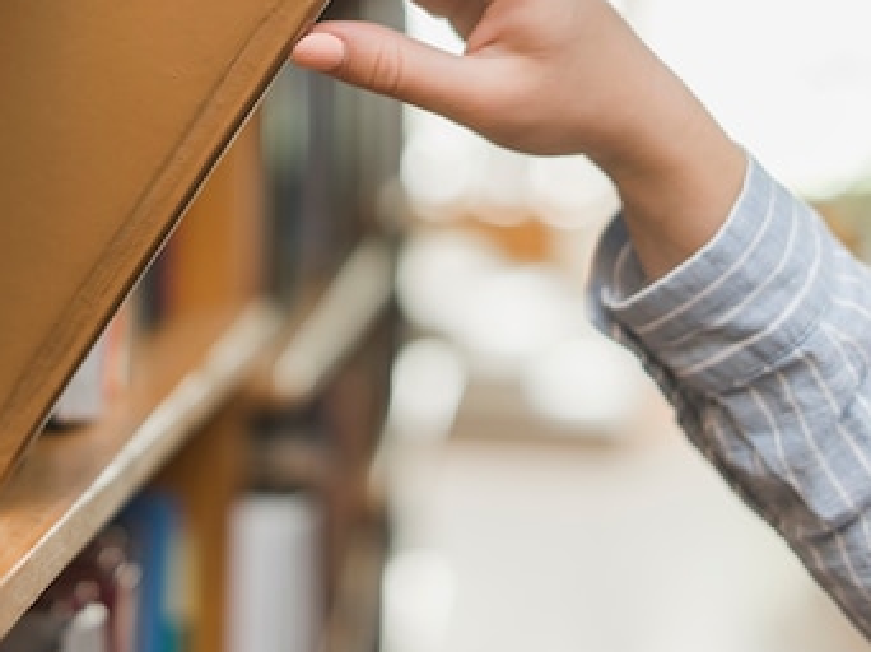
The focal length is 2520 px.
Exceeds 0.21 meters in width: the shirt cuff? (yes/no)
No
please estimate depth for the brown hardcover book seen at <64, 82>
Roughly 0.779 meters
